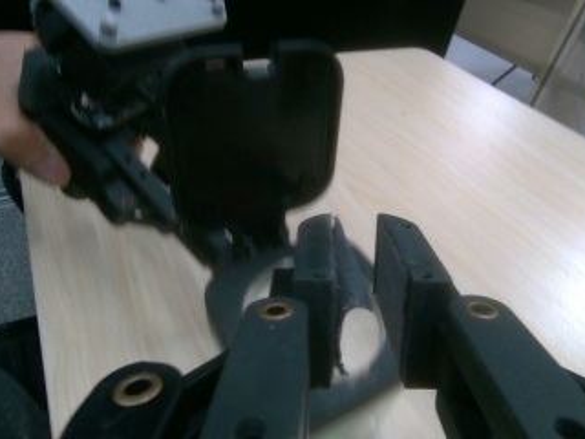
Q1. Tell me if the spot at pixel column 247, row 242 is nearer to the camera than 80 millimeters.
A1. no

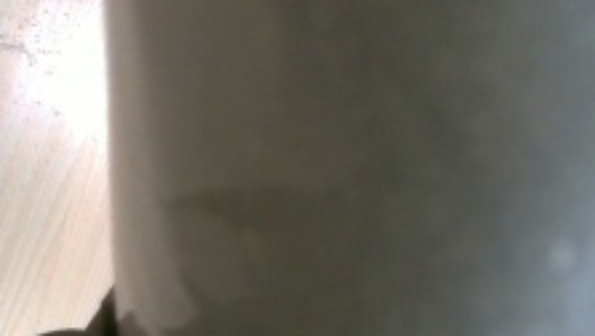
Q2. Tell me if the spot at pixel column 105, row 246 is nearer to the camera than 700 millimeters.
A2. yes

